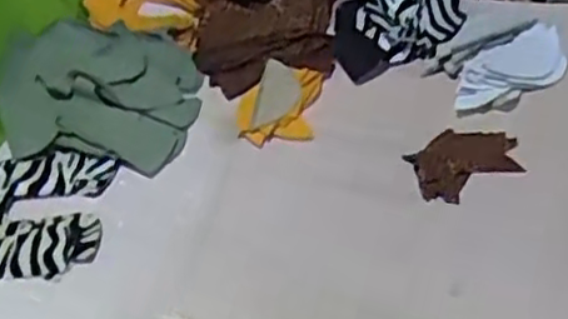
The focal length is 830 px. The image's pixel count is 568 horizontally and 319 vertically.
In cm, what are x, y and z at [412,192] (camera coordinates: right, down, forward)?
(12.3, 3.1, 78.4)

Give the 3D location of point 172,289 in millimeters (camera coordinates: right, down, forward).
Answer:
(-97, 113, 716)

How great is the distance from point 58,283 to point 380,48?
41.6cm

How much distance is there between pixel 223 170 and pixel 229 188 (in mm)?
32

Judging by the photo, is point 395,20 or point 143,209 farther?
point 395,20

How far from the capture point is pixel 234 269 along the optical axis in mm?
724

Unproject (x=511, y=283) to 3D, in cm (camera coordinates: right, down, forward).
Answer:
(19.6, 10.7, 70.4)

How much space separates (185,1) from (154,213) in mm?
301

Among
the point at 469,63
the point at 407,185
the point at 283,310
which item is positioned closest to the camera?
the point at 283,310

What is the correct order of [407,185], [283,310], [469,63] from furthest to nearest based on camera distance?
1. [469,63]
2. [407,185]
3. [283,310]

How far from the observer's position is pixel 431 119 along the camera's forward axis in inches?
32.97

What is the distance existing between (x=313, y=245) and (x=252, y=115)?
177 mm

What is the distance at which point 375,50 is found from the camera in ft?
2.96

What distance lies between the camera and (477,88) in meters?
0.86

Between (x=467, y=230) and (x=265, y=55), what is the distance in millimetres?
303

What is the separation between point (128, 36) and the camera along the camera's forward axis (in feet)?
3.01

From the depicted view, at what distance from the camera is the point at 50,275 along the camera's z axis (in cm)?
75.1

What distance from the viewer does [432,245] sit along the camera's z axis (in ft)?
2.42

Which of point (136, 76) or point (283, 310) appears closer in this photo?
point (283, 310)

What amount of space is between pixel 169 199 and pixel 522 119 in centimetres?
36.6

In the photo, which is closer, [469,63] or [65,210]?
[65,210]

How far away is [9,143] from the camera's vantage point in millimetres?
849

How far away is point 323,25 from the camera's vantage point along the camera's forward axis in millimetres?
911
